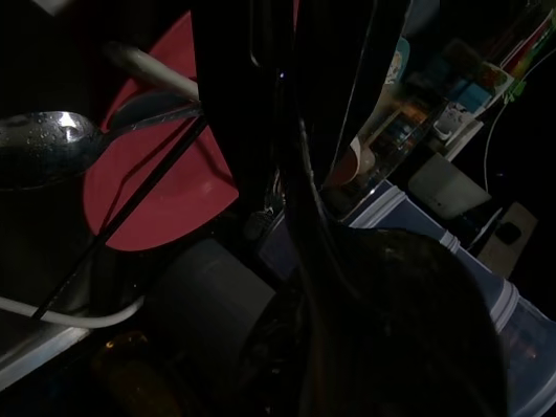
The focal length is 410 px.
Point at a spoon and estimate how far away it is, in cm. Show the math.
Position in the image: (30, 151)
Edges: (64, 111), (73, 176)
Size in the image = sqrt((73 - 64)**2 + (176 - 111)**2) = 66 px
Actual size ~ 2.9 cm
Depth = focal length * actual size / size in the image = 410 * 2.9 / 66 = 18.0 cm
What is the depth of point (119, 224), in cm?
25.5
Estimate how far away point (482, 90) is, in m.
0.488
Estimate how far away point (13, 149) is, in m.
0.177
